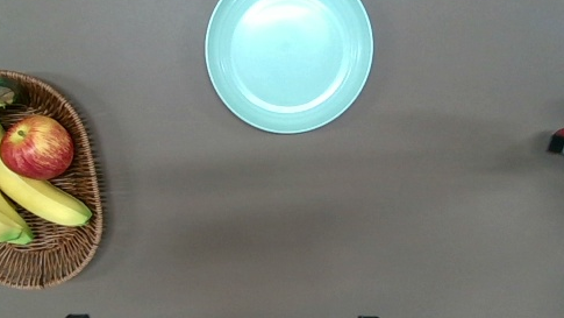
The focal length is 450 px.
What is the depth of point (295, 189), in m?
0.588
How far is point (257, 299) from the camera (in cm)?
61.9
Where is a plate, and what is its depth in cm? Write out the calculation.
Pixel: (288, 46)
Edge pixels: (205, 47), (372, 47)
Apparent size = 372 - 205 = 167 px
True size ≈ 19.9 cm
Distance from the camera = focal length × true size / apparent size = 450 × 19.9 / 167 = 53.6 cm
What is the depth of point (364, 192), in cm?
59.0
